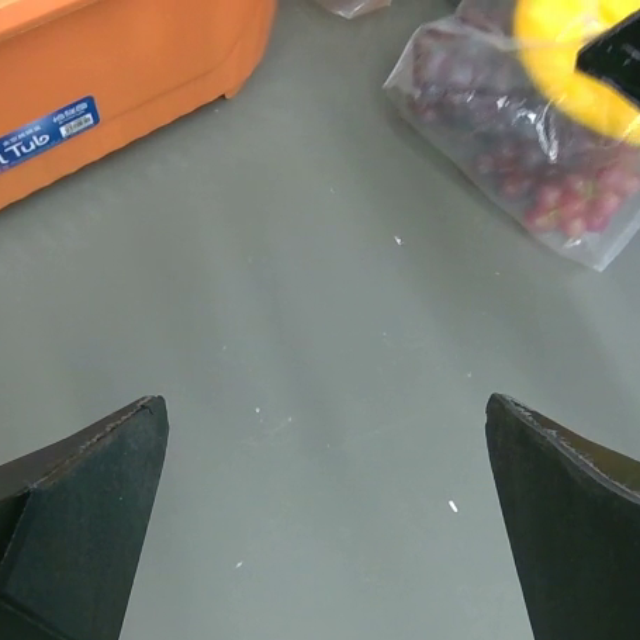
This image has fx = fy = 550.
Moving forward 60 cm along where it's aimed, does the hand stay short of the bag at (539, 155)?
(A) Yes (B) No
(B) No
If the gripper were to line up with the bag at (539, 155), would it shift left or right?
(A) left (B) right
(B) right
